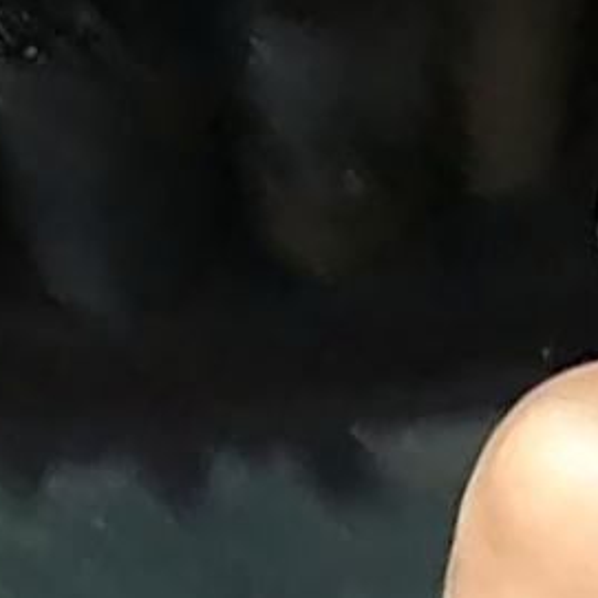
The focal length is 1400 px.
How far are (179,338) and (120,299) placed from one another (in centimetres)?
5.3

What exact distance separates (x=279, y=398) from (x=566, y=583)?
0.626 m

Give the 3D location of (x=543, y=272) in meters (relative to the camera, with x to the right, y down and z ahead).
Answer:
(0.181, -0.020, 1.042)

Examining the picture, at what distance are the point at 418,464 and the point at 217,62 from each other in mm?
341

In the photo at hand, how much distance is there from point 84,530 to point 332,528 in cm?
17.9

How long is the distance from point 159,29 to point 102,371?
27.7 cm

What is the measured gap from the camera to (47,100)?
3.098 ft

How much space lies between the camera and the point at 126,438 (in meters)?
1.064

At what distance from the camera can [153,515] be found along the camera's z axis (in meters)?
1.046

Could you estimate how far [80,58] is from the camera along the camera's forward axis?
0.920m

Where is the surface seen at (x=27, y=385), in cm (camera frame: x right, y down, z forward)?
(-20.1, 6.3, 105.4)

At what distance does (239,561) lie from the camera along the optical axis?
102.2 centimetres

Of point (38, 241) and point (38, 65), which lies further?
point (38, 241)

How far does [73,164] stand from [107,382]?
0.175m

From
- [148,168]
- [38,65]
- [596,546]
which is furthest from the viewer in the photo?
[148,168]

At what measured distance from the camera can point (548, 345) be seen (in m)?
1.057

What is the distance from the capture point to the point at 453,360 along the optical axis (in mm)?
1034

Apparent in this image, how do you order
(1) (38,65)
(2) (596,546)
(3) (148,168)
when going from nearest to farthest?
(2) (596,546)
(1) (38,65)
(3) (148,168)

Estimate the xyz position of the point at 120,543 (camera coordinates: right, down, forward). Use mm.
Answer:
(-129, 175, 1035)

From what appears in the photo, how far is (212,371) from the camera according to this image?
1.050m

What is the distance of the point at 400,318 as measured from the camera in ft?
3.366

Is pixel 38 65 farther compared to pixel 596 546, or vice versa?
pixel 38 65

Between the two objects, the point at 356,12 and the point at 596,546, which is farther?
the point at 356,12
